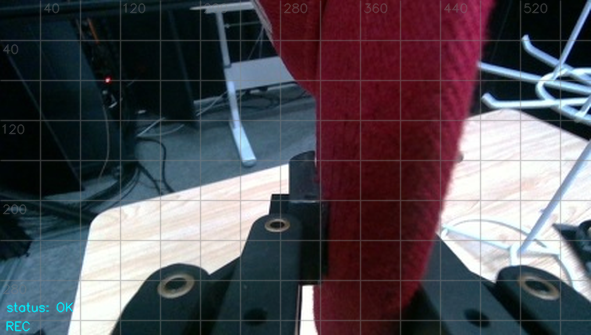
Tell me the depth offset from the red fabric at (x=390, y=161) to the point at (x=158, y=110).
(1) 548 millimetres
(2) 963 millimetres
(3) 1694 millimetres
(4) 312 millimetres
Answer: 3
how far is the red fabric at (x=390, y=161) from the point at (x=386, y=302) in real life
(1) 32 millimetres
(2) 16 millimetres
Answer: 1
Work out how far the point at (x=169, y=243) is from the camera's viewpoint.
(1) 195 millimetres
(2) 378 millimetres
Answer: 2
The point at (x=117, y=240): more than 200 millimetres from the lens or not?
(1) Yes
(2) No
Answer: 1
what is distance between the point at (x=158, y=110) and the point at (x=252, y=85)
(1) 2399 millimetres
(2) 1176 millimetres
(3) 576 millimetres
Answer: 3
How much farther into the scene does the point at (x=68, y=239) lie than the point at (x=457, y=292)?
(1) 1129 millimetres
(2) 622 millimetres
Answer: 1
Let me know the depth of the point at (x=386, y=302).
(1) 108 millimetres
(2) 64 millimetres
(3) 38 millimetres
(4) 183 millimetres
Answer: 2
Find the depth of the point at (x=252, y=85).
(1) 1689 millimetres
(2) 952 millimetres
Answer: 1
